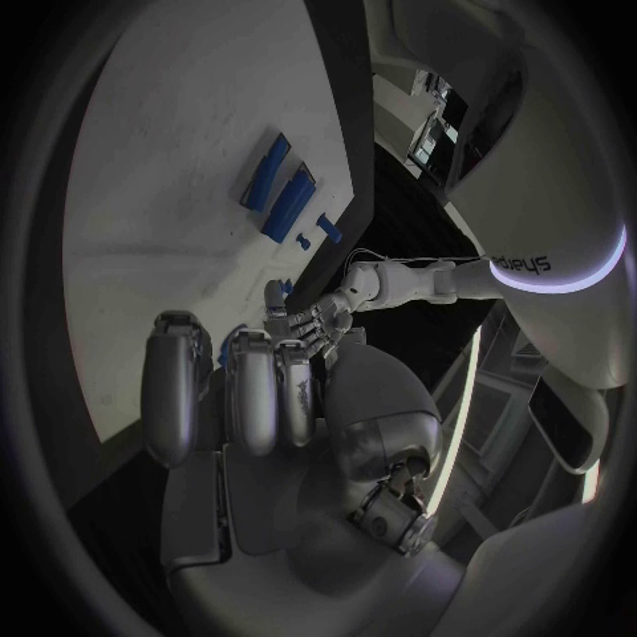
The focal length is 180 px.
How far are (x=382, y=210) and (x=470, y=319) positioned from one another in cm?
103.7

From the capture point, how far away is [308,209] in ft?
0.746

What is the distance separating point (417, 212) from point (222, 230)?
147.9cm

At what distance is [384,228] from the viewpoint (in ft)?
4.058

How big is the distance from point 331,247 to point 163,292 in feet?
1.378

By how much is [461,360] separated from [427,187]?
7.746 feet

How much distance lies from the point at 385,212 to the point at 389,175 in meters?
0.263

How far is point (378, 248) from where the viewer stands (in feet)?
4.122

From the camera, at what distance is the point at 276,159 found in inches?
4.50

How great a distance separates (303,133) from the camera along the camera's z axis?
5.19 inches

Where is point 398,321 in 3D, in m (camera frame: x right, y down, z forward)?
(0.628, 0.027, 1.230)

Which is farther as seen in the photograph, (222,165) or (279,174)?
(279,174)

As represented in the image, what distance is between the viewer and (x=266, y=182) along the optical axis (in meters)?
0.118

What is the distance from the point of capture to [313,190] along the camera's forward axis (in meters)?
0.156

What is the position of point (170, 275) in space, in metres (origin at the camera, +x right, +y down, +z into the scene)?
(-0.111, -0.026, 0.109)

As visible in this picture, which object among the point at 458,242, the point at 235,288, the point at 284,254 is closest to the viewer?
the point at 235,288

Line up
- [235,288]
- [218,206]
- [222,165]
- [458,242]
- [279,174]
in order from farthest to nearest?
1. [458,242]
2. [235,288]
3. [279,174]
4. [218,206]
5. [222,165]

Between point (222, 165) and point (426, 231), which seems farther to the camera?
point (426, 231)

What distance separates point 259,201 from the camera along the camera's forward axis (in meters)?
0.123

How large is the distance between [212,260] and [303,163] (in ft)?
0.364

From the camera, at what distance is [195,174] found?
8.6 centimetres

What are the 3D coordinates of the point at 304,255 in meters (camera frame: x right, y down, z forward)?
(-0.018, -0.097, 0.339)
